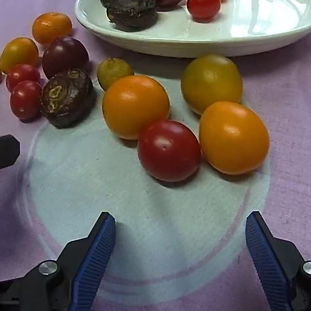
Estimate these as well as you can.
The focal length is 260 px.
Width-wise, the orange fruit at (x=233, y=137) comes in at 3.5 cm.
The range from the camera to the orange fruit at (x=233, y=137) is 12.1 cm.
